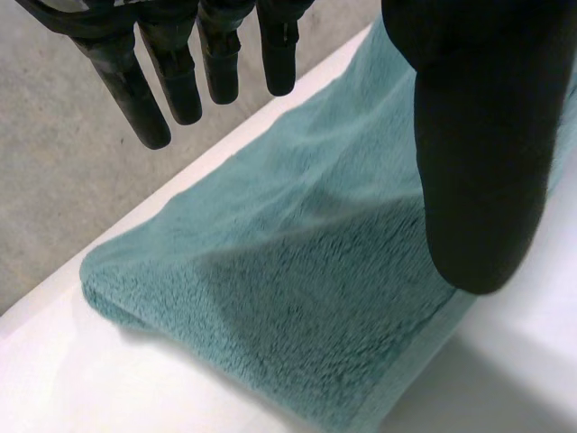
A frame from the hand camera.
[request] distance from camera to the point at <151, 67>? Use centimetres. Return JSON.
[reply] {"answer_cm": 57.5}
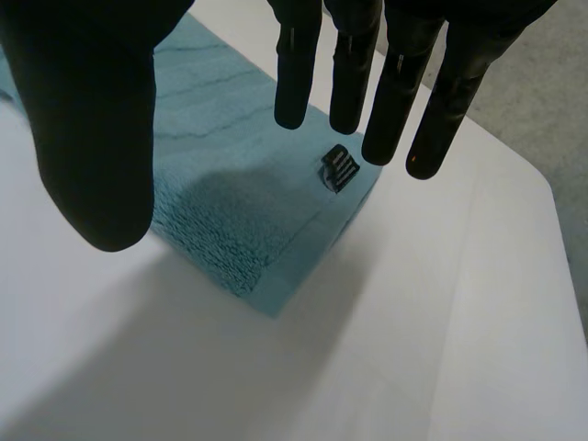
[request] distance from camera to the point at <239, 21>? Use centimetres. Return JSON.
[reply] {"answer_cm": 44.3}
